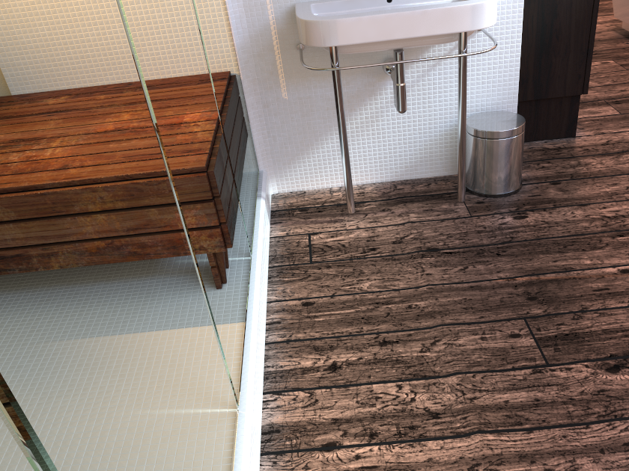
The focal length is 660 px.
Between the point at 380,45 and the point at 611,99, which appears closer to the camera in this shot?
the point at 380,45

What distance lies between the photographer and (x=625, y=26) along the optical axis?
14.1 ft

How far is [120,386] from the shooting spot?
30.8 inches

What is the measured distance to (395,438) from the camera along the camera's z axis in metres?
1.59

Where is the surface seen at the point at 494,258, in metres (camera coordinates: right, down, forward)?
(0.60, 0.08, 2.19)

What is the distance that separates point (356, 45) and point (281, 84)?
1.45 feet

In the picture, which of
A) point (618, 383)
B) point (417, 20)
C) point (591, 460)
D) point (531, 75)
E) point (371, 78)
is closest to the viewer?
point (591, 460)

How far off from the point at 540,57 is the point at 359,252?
3.92ft

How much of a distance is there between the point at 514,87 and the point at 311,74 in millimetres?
789

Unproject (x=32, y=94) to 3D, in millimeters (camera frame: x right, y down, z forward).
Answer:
(-273, -137, 648)

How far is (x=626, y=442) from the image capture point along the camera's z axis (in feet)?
4.92

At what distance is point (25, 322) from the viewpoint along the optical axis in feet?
1.87

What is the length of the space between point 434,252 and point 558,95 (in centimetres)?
108

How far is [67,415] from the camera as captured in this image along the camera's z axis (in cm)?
63

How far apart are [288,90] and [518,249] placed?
1.04 m

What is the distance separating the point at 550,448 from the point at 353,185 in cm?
149

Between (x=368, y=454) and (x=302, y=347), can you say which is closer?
(x=368, y=454)

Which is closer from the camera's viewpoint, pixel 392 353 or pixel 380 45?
pixel 392 353

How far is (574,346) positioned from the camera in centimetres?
178

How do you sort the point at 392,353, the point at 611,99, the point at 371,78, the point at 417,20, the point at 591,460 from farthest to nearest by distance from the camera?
the point at 611,99, the point at 371,78, the point at 417,20, the point at 392,353, the point at 591,460

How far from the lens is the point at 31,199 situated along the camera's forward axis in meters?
0.61

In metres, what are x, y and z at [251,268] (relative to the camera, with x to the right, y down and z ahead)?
(-0.20, 0.10, 2.06)

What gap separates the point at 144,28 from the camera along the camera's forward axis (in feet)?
3.69
